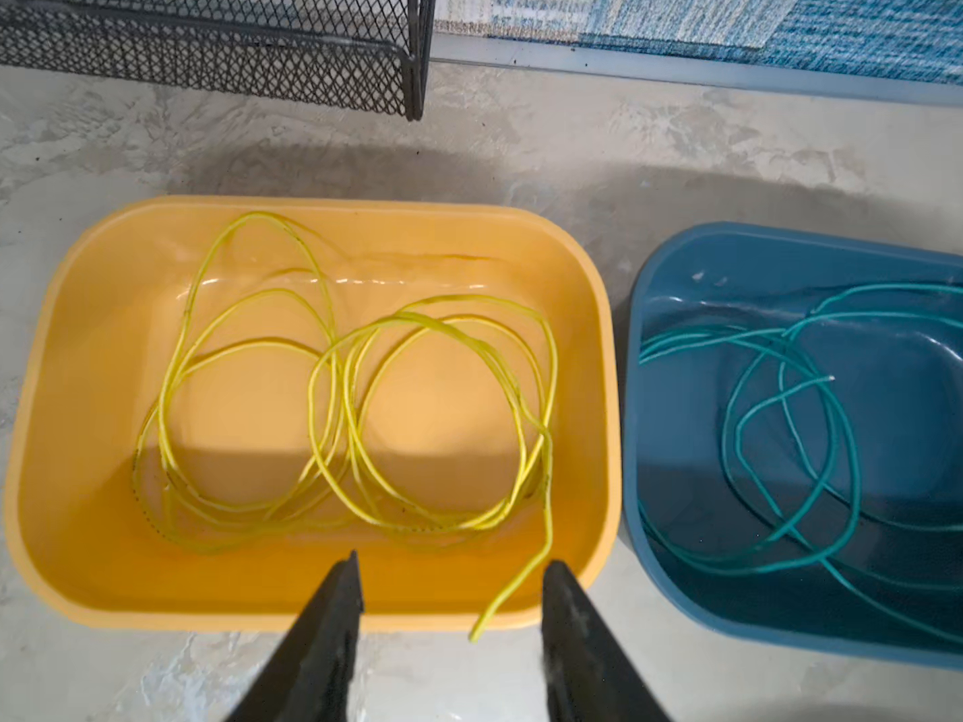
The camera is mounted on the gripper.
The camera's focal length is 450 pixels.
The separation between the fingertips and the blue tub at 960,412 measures 34 cm.
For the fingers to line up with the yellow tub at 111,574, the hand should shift 14 cm to the left.
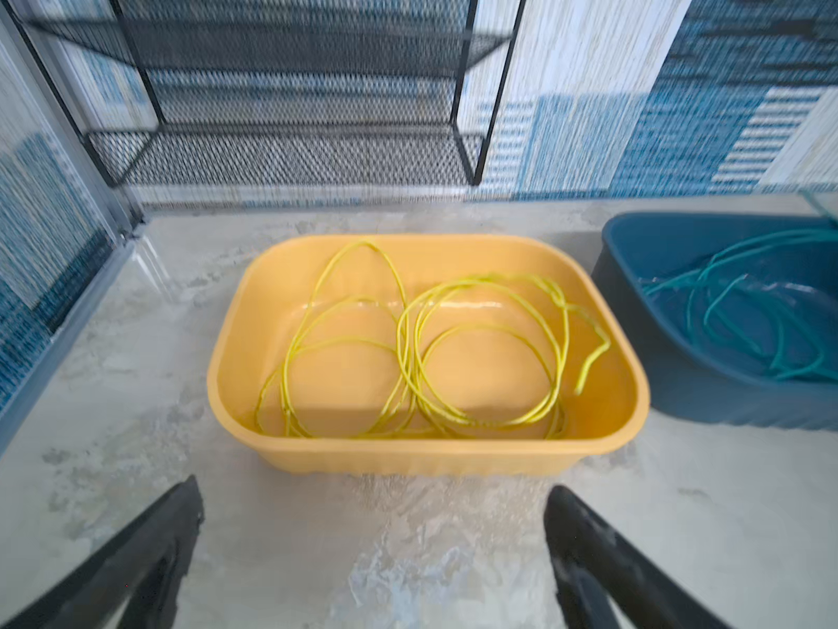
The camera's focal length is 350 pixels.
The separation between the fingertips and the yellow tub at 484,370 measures 20 cm.
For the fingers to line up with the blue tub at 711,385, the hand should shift 21 cm to the right.
